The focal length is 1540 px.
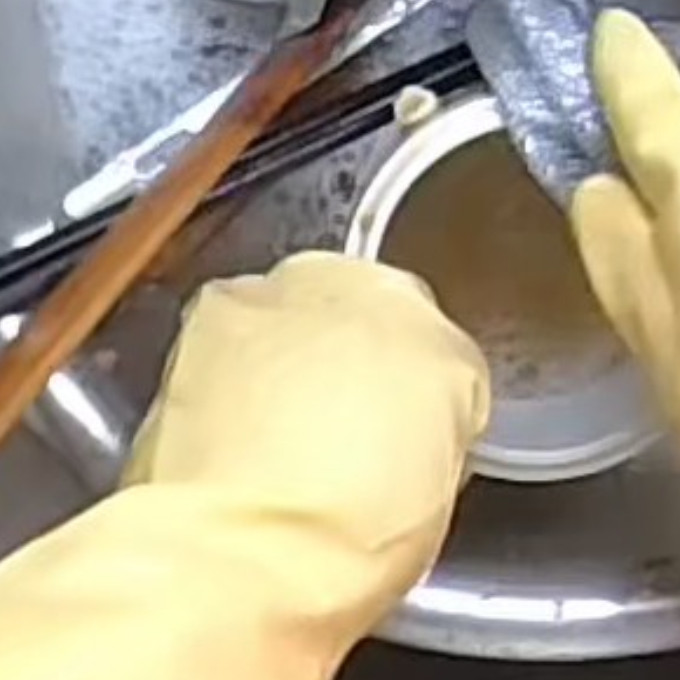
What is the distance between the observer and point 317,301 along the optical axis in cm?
44.3

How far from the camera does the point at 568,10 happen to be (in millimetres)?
483

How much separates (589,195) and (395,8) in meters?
0.154

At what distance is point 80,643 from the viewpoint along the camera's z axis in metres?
0.328

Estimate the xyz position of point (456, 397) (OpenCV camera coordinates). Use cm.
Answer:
(3.2, 1.6, 42.9)

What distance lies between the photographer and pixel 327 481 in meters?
0.405

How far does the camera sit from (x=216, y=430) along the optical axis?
41.3cm

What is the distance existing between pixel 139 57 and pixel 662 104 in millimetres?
220

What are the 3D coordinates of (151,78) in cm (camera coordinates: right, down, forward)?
(-7.0, -9.7, 57.3)

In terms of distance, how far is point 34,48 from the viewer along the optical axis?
1.859ft

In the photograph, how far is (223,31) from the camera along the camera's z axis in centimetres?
57.3

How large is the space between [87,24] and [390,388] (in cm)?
22.5

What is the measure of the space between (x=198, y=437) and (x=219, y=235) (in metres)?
0.172

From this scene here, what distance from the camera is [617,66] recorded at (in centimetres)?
44.9

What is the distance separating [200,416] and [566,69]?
0.513 ft

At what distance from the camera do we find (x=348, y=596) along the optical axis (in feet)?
1.285

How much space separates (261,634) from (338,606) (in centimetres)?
3.4

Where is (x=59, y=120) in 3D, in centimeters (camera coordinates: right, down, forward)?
(-10.4, -8.1, 57.5)
